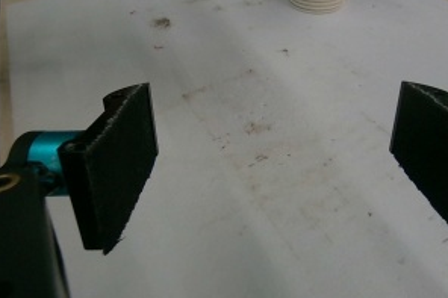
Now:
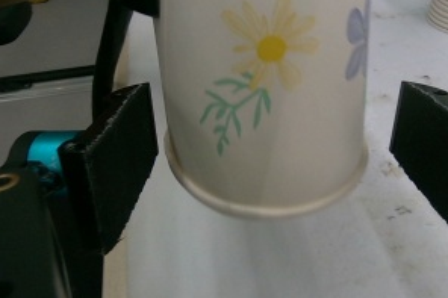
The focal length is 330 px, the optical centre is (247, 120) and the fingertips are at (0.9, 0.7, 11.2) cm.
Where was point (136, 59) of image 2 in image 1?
[17, 54]
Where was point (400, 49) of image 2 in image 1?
[265, 29]
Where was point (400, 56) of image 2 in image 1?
[265, 36]
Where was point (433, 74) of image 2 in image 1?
[291, 47]
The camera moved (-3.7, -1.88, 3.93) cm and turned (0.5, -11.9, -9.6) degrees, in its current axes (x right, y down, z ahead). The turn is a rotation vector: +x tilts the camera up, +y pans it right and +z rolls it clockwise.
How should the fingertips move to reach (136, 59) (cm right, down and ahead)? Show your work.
Same point in image 1: (17, 54)
Lens distortion: too large to triangulate
Estimated depth: about 32.9 cm
Right of the camera = (x - centre x) * depth / focal length = (136 - 247) * 32.9 / 330 = -11.1 cm
Down from the camera = (y - centre y) * depth / focal length = (59 - 120) * 32.9 / 330 = -6.1 cm
From the fingertips = (right, down, depth) - fingertips = (-11.1, -6.1, 32.9) - (0.9, 0.7, 11.2) = (-12.0, -6.8, 21.7) cm
Between the fingers? no
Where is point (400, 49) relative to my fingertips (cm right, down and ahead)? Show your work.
Same point in image 1: (265, 29)
Lens distortion: small
Without the rotation = (265, 29) rotated by (-0.5, 11.9, 9.6) degrees = (351, 39)
Disparity in x = 351 - 400 = -49 px
Pixels from centre = 351 - 247 = 104 px
Depth = (focal length * move right - pixels from centre * move ahead) / disparity = (330 * (-3.7) - 104 * 3.93) / (-49) = (-1221 - 408.72) / (-49) = -1629.72 / (-49) = 33.3 cm
Right of the camera = (x - centre x) * depth / focal length = (400 - 247) * 33.3 / 330 = 15.4 cm
Down from the camera = (y - centre y) * depth / focal length = (49 - 120) * 33.3 / 330 = -7.2 cm
From the fingertips = (right, down, depth) - fingertips = (15.4, -7.2, 33.3) - (0.9, 0.7, 11.2) = (14.5, -7.9, 22.1) cm
Between the fingers? no
